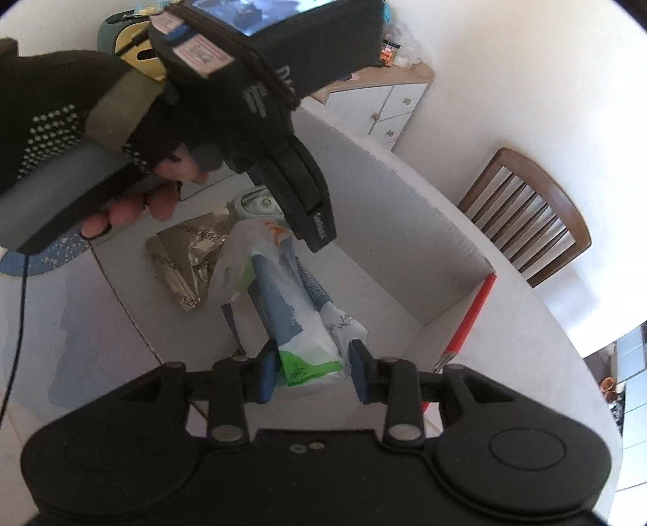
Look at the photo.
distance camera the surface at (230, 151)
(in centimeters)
about 12.6 centimeters
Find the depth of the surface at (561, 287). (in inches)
about 36.1 inches
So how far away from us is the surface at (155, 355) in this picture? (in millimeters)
about 208 millimeters
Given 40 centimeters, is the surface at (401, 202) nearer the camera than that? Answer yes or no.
yes
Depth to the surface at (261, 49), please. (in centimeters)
about 7.5 centimeters
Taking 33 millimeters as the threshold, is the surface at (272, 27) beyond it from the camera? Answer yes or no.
yes
